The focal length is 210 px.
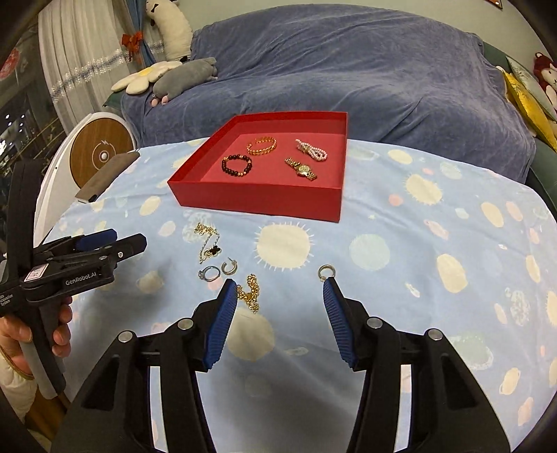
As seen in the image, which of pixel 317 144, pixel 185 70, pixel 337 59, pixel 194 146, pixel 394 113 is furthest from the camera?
pixel 185 70

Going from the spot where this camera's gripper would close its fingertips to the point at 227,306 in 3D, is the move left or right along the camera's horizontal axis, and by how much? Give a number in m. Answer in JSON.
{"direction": "left", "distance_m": 0.025}

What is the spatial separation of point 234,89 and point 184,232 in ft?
2.818

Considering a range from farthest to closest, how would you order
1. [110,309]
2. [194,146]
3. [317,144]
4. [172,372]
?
[194,146] → [317,144] → [110,309] → [172,372]

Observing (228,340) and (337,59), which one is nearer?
(228,340)

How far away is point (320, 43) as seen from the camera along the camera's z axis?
0.811 metres

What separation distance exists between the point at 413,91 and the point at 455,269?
0.822 meters

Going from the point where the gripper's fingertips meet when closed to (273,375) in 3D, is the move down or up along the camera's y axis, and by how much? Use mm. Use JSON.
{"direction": "down", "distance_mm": 87}

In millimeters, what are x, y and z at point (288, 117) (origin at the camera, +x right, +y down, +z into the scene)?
(20, -218, 393)

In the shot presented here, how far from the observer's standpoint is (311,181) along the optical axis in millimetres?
301

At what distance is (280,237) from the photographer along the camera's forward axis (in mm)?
243

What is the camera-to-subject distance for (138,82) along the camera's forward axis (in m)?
0.885

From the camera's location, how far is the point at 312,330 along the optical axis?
171 millimetres

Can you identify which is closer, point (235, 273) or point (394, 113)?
point (235, 273)

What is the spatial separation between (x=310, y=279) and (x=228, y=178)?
0.217m

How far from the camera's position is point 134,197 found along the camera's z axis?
35.2 centimetres

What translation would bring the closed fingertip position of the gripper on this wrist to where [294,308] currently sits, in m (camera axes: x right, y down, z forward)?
(0.013, 0.039, 0.059)

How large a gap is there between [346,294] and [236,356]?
11.7 cm

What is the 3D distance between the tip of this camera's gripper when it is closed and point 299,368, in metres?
0.085

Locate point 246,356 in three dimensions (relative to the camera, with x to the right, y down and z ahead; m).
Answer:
(-0.028, 0.113, 0.161)

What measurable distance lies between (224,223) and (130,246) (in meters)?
0.129

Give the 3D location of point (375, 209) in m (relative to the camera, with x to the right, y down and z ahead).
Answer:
(0.122, -0.022, 0.251)

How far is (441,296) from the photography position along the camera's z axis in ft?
0.531

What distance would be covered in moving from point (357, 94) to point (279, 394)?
2.783 feet

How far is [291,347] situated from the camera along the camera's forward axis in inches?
6.43

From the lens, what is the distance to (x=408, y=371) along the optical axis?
0.126 metres

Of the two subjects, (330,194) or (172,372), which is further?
(330,194)
